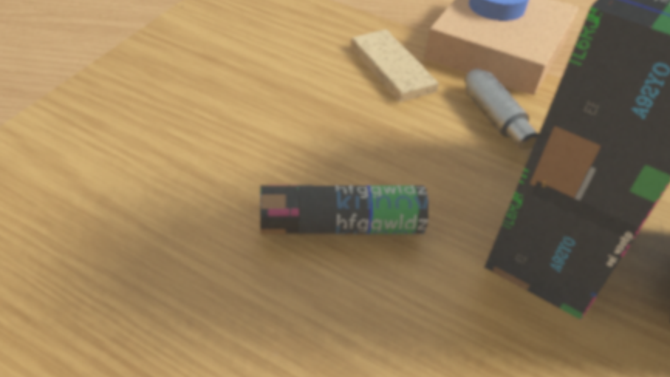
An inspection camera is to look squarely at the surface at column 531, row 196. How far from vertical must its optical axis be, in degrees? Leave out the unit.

90

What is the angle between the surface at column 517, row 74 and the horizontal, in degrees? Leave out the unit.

90

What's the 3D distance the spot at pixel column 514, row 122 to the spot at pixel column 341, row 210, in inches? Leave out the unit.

4.3

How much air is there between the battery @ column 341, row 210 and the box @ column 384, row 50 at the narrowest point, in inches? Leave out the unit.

3.0

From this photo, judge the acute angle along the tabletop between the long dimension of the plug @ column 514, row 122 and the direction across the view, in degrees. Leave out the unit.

68

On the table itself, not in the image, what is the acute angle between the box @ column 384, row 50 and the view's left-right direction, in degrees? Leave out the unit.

63

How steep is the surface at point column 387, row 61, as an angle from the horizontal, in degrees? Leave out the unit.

1

